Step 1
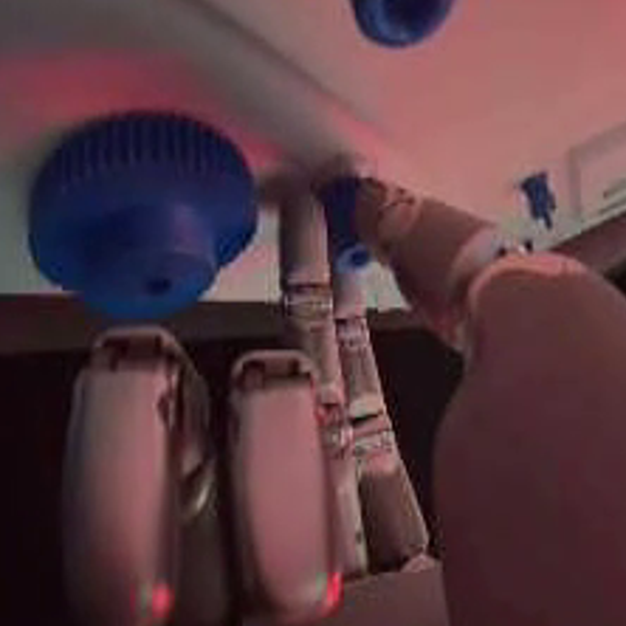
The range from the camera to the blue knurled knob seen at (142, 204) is 8.7 centimetres.
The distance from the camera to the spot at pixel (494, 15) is 7.0 centimetres.
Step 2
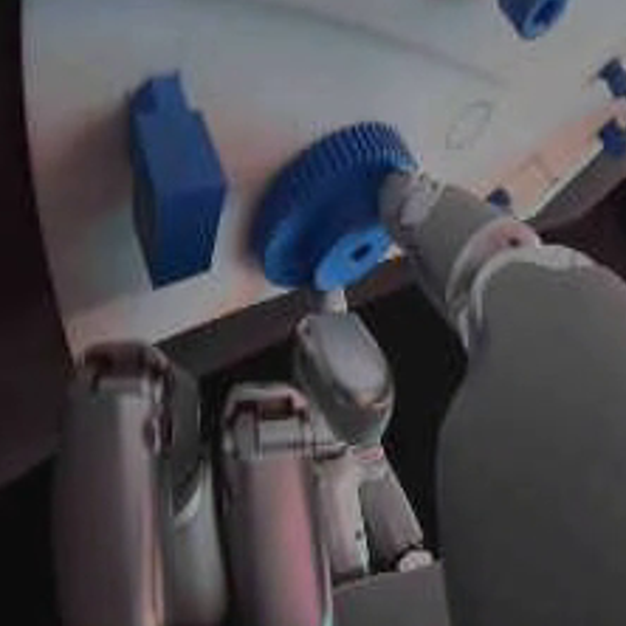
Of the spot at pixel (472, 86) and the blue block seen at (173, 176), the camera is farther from the spot at pixel (472, 86).
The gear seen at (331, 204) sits 12.0 centimetres from the camera.
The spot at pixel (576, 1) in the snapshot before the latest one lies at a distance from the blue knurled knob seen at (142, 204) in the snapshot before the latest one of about 10.7 centimetres.
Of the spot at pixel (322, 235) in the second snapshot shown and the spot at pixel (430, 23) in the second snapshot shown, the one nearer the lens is the spot at pixel (430, 23) in the second snapshot shown.
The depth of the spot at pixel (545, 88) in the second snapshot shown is 14.6 centimetres.
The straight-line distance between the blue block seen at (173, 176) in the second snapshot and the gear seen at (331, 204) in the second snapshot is 6.5 centimetres.
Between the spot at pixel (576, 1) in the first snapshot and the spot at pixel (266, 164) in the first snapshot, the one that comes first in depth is the spot at pixel (576, 1) in the first snapshot.
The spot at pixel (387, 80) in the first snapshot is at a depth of 8.9 centimetres.
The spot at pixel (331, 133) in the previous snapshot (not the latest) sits 10.7 centimetres from the camera.
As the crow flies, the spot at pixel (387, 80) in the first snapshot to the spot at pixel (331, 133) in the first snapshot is 2.3 centimetres.
